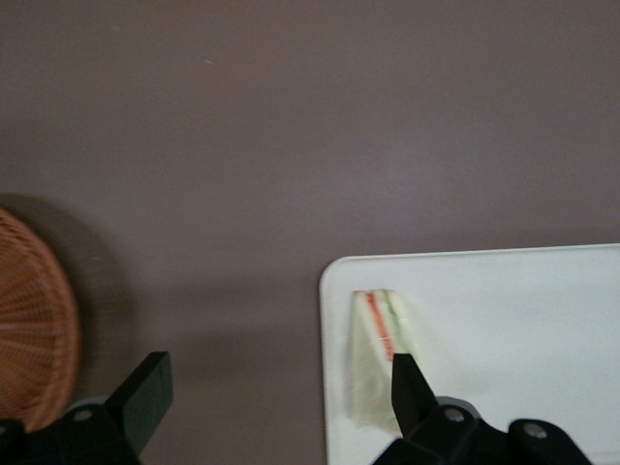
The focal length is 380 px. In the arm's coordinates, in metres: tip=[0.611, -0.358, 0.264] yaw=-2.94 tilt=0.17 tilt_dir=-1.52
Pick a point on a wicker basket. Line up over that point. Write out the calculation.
Wicker basket: pixel (40, 324)
Spot straight below the gripper: (295, 284)
Offset right in the image ≈ -0.273 m
Offset up in the image ≈ -0.035 m
Image right, in the arm's axes = (cos(yaw), sin(yaw)) = (cos(-2.94), sin(-2.94)) = (-0.980, -0.200)
Image up, in the arm's axes = (-sin(yaw), cos(yaw)) = (0.200, -0.980)
Move = offset right · image right + offset up · image up = -0.273 · (-0.980, -0.200) + (-0.035) · (0.200, -0.980) = (0.261, 0.089) m
New position = tip + move = (0.611, -0.358) + (0.261, 0.089) = (0.872, -0.269) m
Distance to move = √(0.261² + 0.089²) = 0.276 m
Lined up before the move (within 0.02 m)? 0.276 ≥ 0.02, so no
